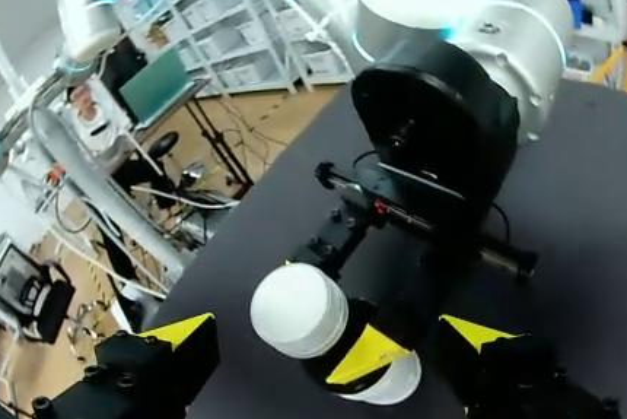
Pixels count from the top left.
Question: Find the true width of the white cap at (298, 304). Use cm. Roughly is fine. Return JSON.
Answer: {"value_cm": 4}

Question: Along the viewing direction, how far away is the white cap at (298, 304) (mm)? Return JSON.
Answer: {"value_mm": 122}

